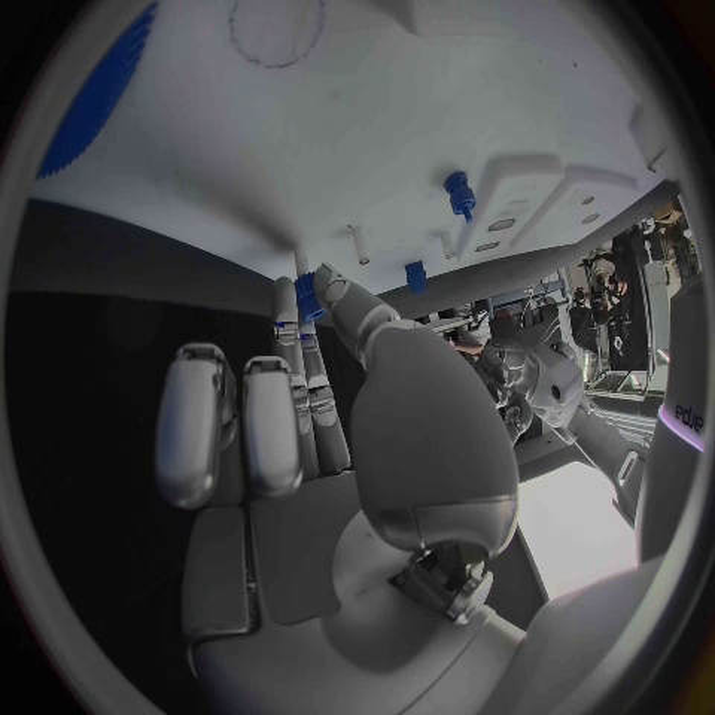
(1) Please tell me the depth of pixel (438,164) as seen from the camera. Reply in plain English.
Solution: 3.0in, roughly.
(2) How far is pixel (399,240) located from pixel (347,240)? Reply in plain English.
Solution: 1.7in
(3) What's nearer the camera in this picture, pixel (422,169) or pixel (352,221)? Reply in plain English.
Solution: Pixel (422,169) is closer.
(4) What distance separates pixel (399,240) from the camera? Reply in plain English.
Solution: About 5.7in.
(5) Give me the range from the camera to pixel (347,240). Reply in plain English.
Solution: 5.1in.
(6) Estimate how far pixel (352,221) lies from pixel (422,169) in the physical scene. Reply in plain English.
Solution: They're about 1.9in apart.
